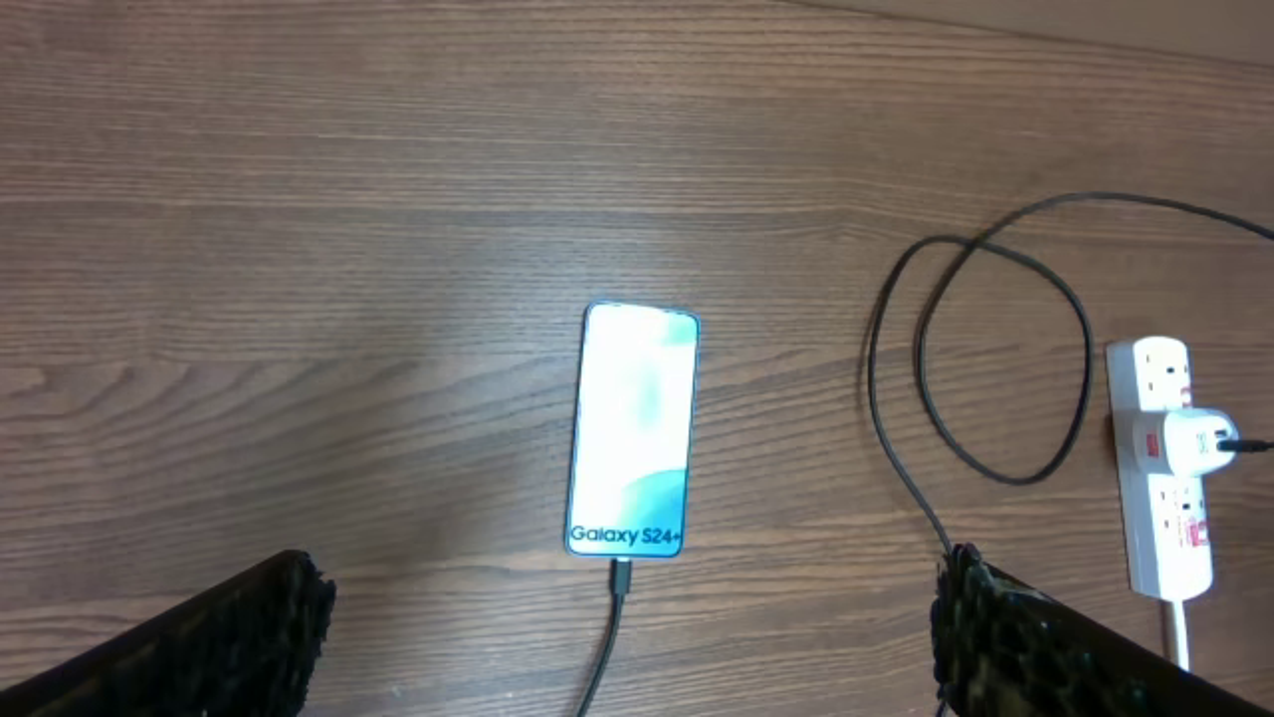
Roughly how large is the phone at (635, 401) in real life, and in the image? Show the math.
Actual size ≈ 15.8 cm
Opposite edges: (622, 557), (644, 307)
Size in pixels = sqrt((644 - 622)^2 + (557 - 307)^2) = 251 px
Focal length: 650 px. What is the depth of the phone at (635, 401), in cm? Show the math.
Distance = focal length * actual size / size in pixels = 650 * 15.8 / 251 = 40.9 cm
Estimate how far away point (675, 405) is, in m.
0.420
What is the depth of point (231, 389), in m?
0.360
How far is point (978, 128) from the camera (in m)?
0.514
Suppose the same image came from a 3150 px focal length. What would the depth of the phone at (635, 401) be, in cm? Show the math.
Distance = focal length * actual size / size in pixels = 3150 * 15.8 / 251 = 198.3 cm
